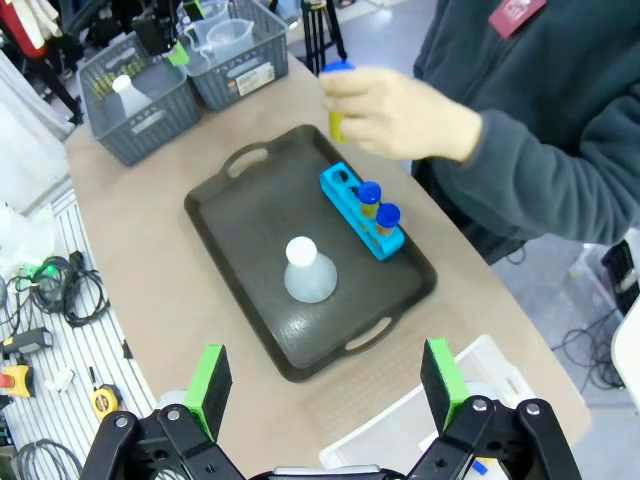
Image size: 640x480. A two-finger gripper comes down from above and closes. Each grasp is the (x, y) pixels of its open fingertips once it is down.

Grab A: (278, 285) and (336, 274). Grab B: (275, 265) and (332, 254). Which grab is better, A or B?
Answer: B

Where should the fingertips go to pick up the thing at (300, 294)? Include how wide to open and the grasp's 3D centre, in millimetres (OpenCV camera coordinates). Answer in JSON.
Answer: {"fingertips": [[277, 271], [331, 251]], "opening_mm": 76, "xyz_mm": [-21, 20, 477]}

